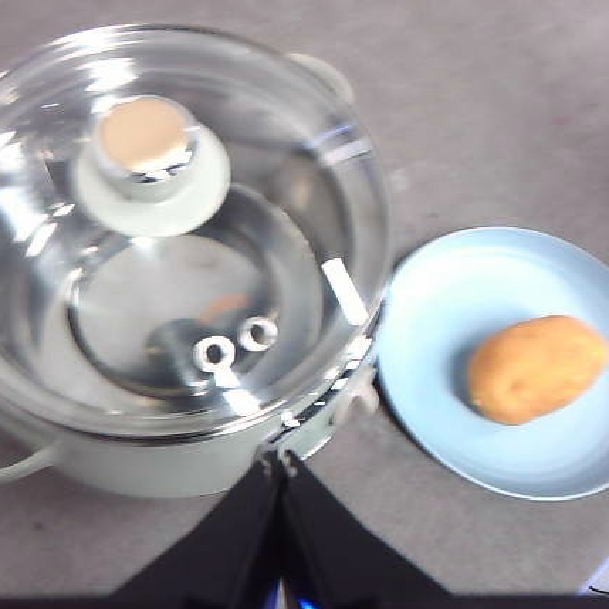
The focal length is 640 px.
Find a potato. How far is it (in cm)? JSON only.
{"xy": [531, 368], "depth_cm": 40.3}
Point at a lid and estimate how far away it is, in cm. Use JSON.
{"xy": [152, 226], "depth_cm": 29.7}
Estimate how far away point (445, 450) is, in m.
0.424
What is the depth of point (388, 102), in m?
0.552
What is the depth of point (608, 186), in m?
0.530
